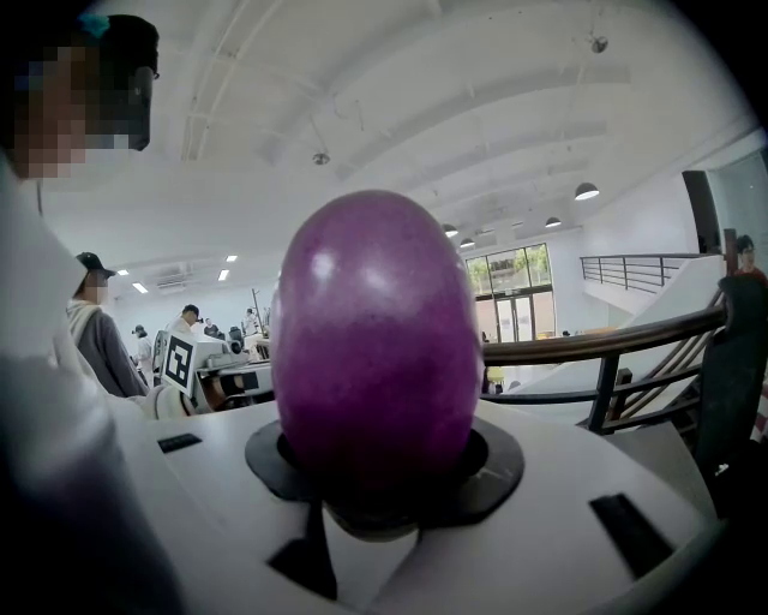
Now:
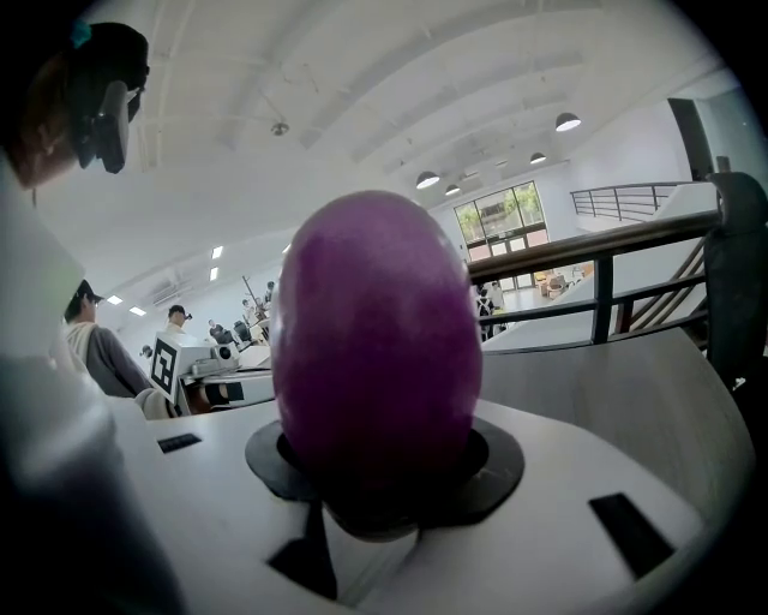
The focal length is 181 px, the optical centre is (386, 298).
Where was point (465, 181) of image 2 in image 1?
[480, 237]
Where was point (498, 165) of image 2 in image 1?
[514, 225]
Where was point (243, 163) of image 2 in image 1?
[278, 181]
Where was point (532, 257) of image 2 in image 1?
[547, 346]
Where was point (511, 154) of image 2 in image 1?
[527, 216]
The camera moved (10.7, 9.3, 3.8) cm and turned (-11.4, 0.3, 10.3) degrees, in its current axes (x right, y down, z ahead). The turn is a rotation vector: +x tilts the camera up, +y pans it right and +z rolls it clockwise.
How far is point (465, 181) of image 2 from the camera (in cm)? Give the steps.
In image 1: (480, 237)
Lens distortion: too large to triangulate
Depth ~ 569.7 cm
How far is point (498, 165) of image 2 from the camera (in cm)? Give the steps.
In image 1: (514, 225)
Lens distortion: too large to triangulate
Depth ~ 475.4 cm
